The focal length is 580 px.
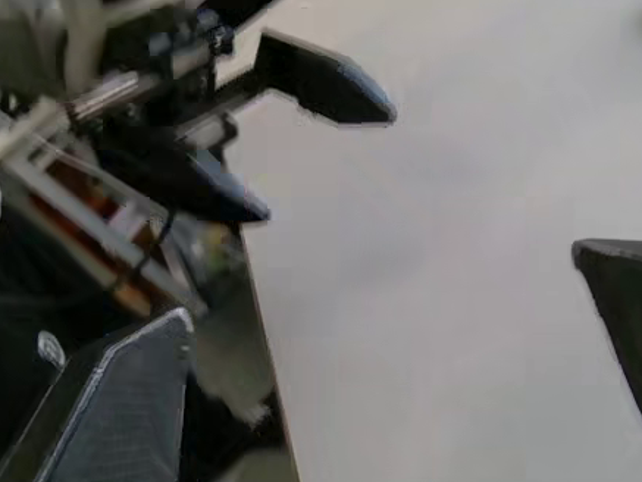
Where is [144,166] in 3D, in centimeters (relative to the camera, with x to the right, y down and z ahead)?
(-7.2, -3.0, 23.9)

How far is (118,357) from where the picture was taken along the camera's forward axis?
7.9 centimetres

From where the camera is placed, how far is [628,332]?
3.32 inches

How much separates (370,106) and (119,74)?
0.11 meters

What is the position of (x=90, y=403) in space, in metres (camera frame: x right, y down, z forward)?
(-0.028, 0.020, 0.070)

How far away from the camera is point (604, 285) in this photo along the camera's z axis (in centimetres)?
9.2

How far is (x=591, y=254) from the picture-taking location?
9.5cm

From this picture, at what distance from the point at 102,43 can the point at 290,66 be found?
0.08 metres

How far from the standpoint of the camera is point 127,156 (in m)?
0.24

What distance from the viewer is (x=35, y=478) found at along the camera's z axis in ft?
0.20

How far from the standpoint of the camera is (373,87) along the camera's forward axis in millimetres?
258

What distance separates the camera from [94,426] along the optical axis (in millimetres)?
69

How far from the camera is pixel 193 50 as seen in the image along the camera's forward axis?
0.24 m

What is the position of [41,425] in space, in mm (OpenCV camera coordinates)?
(-33, 22, 68)

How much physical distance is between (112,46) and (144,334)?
192 mm

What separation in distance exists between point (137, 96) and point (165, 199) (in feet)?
0.14
